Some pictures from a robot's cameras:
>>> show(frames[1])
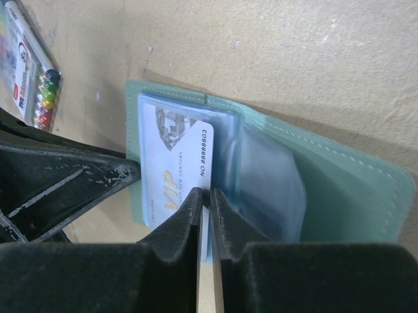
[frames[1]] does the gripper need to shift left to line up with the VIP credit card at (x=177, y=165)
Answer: yes
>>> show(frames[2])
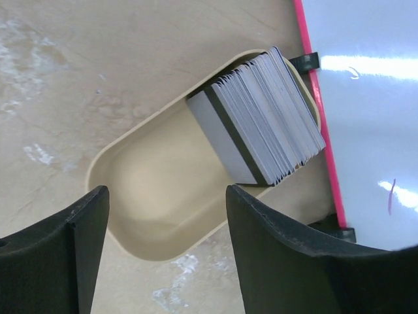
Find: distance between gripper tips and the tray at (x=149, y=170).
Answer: 10.3 centimeters
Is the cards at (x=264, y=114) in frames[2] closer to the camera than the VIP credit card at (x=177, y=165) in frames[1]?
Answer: no
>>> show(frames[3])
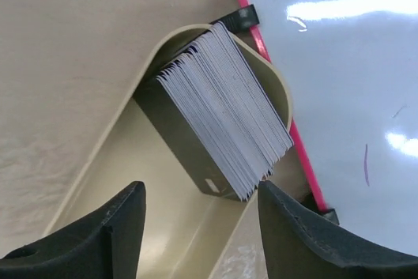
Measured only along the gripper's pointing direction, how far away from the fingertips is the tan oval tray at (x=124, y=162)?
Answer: 5.6 centimeters
